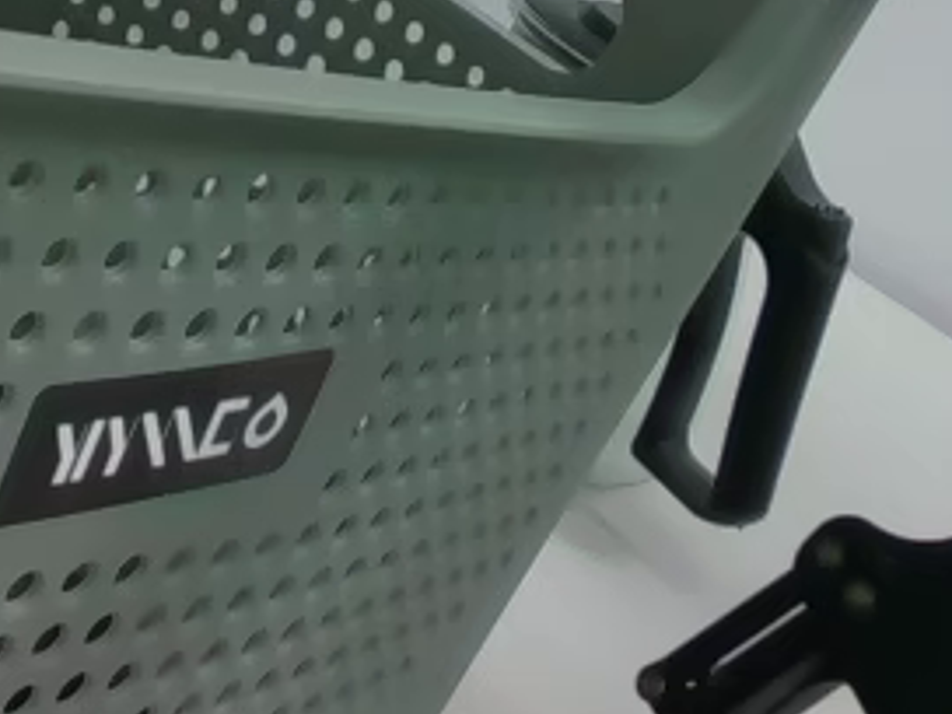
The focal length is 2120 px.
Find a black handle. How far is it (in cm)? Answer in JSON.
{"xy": [796, 229], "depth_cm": 55.7}
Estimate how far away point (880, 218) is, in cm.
98.7
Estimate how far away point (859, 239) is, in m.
0.995
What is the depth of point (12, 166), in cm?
23.9
